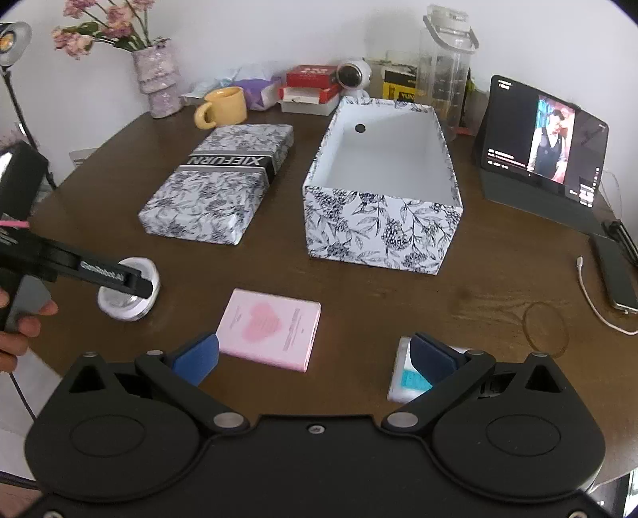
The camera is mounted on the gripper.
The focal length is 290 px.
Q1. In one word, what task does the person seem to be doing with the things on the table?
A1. Packing

Q2. How far is the tablet located at x=546, y=148 to point x=193, y=272, in centimetres?
A2. 62.6

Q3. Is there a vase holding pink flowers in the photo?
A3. Yes, a vase with pink flowers stands at the back of the table.

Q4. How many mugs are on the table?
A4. There is one mug on the table.

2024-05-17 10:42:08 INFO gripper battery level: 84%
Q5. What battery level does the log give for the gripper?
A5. The log gives a gripper battery level of 84%.

Q6. Who's closer to the camera, the tablet located at x=546, y=148 or the yellow mug located at x=221, y=106?
A6. tablet

Q7. What's the distance between the heart located at x=261, y=321 and the yellow mug located at x=221, y=106, in centimetres?
A7. 51.7

